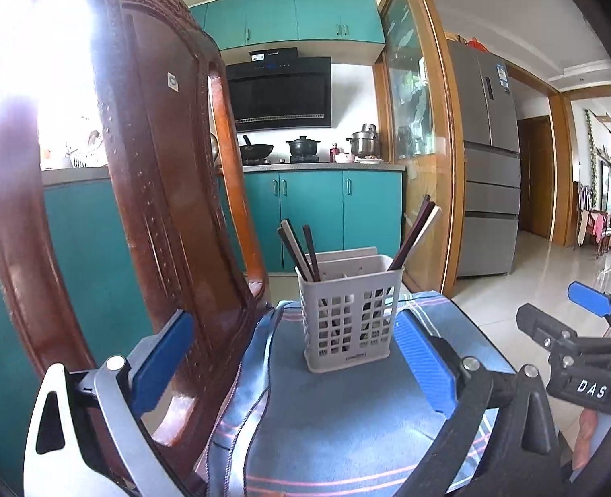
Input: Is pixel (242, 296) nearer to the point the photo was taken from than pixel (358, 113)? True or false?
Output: True.
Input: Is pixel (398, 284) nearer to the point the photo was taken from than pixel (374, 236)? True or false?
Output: True.
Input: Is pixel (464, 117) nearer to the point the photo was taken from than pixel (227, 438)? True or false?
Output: False.
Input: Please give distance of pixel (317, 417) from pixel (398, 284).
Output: 0.213 metres.
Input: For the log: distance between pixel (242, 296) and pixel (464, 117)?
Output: 1.820 metres.
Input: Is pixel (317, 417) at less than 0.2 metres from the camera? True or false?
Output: False.
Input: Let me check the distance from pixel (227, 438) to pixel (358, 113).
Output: 2.305 metres.
